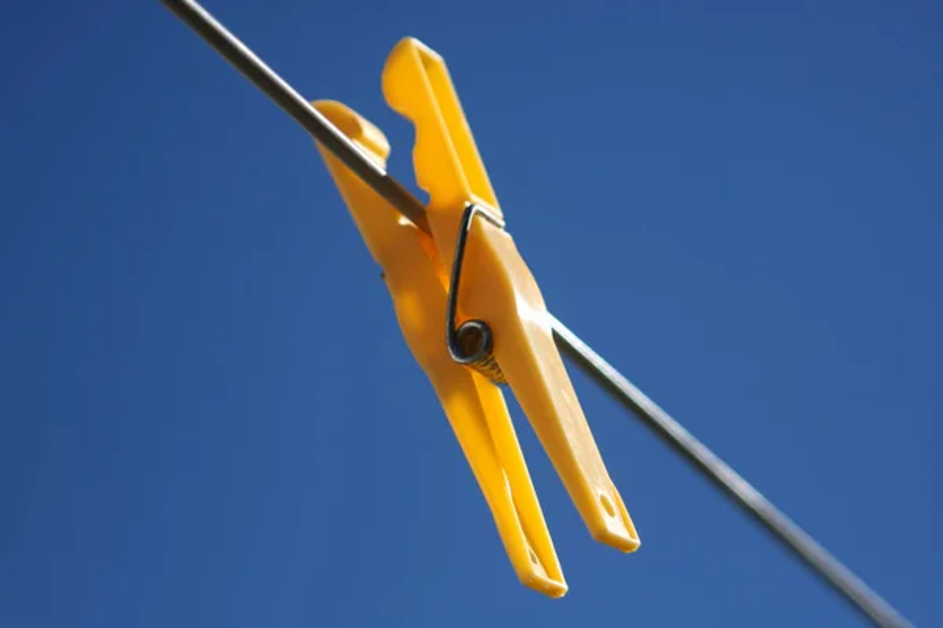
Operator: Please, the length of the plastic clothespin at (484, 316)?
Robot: The estimated length of the plastic clothespin at (484, 316) is 7.4cm.
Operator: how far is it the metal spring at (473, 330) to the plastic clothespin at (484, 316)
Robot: The real-world distance between the metal spring at (473, 330) and the plastic clothespin at (484, 316) is approximately 0.2cm.
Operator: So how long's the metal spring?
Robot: The object referred to as the metal spring is roughly 2.1cm long.
